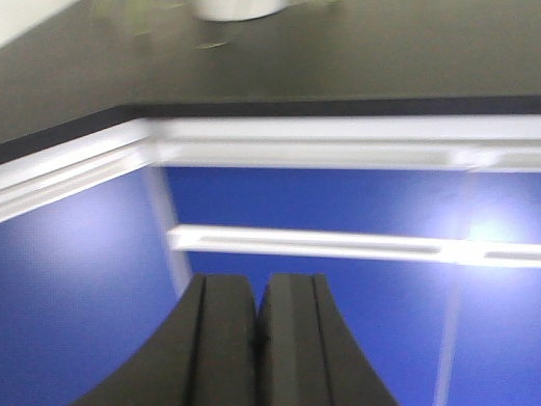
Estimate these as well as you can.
**Question:** Give me the direct distance from the surface at [322, 152] to the blue drawers at [305, 204]. Measure in cm. Tell me briefly.
**Answer:** That's roughly 7.6 cm.

**Question:** Tell me if the blue drawers at [305, 204] is beyond 30 cm from the camera.
**Answer:** Yes

**Question:** Is the surface at [421, 388] farther from the camera than the surface at [501, 125], or is it the other way around? Tell me briefly.
**Answer:** The surface at [421, 388] is farther.

**Question:** Please report the distance between the lens and the surface at [1, 382]. Measure in cm. Tell me briefly.
**Answer:** The camera is 69.6 cm from the surface at [1, 382].

**Question:** Checking: how far is the surface at [95, 100] from my camera right now, in cm? Tell me briefly.
**Answer:** The depth is 58.9 cm.

